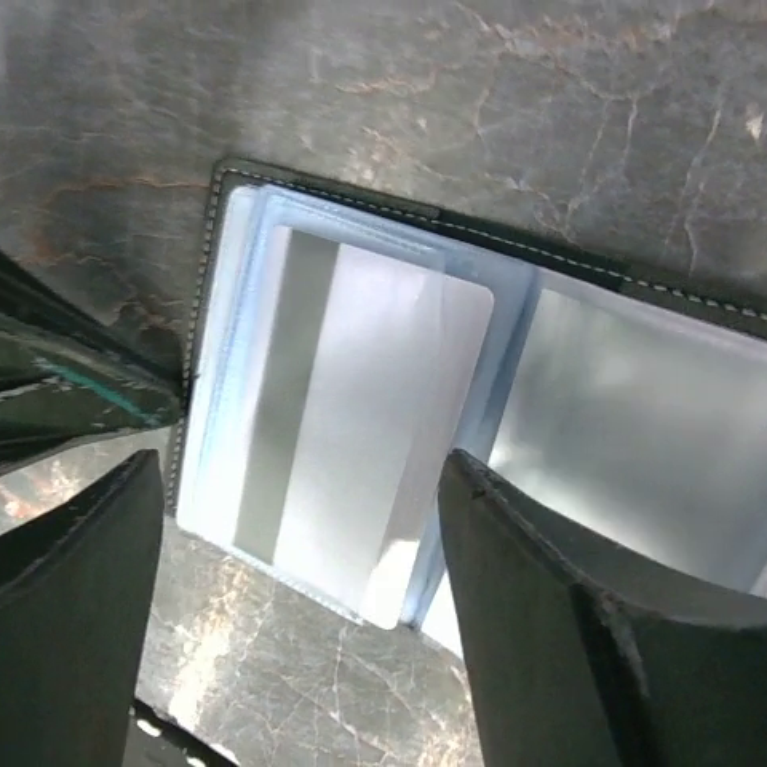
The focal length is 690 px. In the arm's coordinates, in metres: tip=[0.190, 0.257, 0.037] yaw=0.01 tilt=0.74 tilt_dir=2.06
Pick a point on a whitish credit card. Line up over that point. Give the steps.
Whitish credit card: at (353, 416)
Spot straight below the gripper: (328, 440)
Error right in the picture: about 0.006 m
Error up in the picture: about 0.007 m
Picture right, in the arm's axes = (cos(yaw), sin(yaw)) = (cos(0.01), sin(0.01)) = (1.000, 0.010)
Picture up, in the arm's axes = (-sin(yaw), cos(yaw)) = (-0.010, 1.000)
Move = error right * picture right + error up * picture up = 0.006 * (1.000, 0.010) + 0.007 * (-0.010, 1.000) = (0.006, 0.007) m
New position = tip + move = (0.190, 0.257) + (0.006, 0.007) = (0.196, 0.264) m
Distance to move = sqrt(0.006^2 + 0.007^2) = 0.009 m
Lined up to begin with (within 0.02 m)? 0.009 < 0.02, so yes
